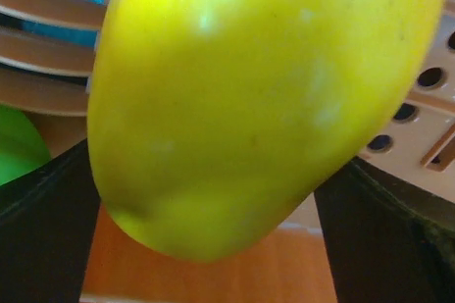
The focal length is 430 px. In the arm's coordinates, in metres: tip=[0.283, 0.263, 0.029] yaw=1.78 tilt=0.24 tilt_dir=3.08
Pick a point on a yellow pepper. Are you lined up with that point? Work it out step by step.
Yellow pepper: at (259, 45)
Where the gripper would land: (207, 143)
Error right in the image ≈ 0.009 m
Error up in the image ≈ 0.061 m
Image right, in the arm's axes = (cos(yaw), sin(yaw)) = (cos(1.78), sin(1.78)) = (-0.208, 0.978)
Image up, in the arm's axes = (-sin(yaw), cos(yaw)) = (-0.978, -0.208)
Move = error right × image right + error up × image up = 0.009 × (-0.208, 0.978) + 0.061 × (-0.978, -0.208) = (-0.062, -0.004) m
Target = tip + move = (0.283, 0.263) + (-0.062, -0.004) = (0.221, 0.259) m
Distance to move = √((-0.062)² + (-0.004)²) = 0.062 m
Lined up (within 0.02 m)? 0.062 ≥ 0.02, so no
